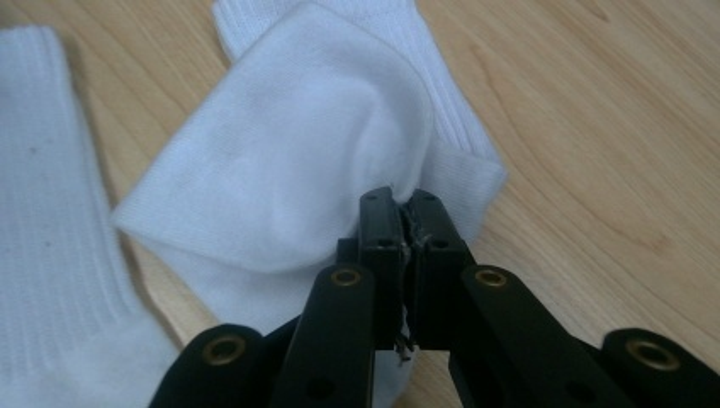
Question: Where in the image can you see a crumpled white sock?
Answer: (x=289, y=160)

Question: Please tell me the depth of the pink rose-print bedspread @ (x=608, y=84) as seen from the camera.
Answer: no pink rose-print bedspread in view

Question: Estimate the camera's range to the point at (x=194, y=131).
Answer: 86 mm

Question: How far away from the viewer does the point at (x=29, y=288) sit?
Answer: 97 mm

